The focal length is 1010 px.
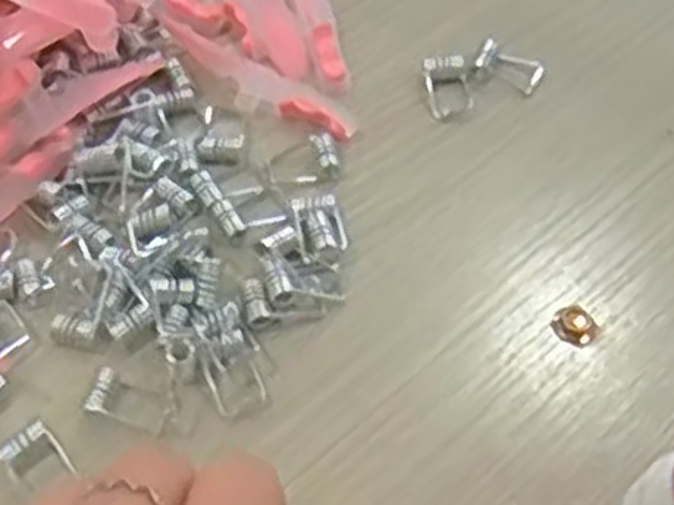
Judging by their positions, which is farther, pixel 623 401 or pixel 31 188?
pixel 31 188

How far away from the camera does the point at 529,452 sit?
265mm

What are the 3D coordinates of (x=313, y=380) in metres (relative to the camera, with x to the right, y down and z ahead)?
(-0.006, 0.035, 0.277)

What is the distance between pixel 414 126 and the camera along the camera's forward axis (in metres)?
0.326

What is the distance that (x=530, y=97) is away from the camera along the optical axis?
1.086 ft

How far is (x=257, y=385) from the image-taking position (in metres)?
0.275

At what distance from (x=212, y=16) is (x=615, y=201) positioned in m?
0.150

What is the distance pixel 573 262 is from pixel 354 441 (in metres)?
0.082

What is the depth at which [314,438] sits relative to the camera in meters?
0.268

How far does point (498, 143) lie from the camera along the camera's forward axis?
322mm

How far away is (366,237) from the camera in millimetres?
301

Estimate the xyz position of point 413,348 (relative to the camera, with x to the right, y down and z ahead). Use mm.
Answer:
(21, 27, 282)

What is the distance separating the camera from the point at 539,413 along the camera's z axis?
27.0cm

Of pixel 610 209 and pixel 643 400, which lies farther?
pixel 610 209

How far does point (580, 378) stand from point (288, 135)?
0.393ft

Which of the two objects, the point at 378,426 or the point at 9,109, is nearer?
the point at 378,426

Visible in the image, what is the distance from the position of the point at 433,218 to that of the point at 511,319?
41mm

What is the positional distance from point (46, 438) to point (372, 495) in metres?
0.087

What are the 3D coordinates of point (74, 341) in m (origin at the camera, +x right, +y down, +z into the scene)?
(-0.073, 0.025, 0.280)

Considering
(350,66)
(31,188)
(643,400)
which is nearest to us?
(643,400)

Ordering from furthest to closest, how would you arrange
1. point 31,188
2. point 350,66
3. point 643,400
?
point 350,66 > point 31,188 > point 643,400

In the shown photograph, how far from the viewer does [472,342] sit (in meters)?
0.282

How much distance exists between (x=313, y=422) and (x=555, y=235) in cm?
9.1
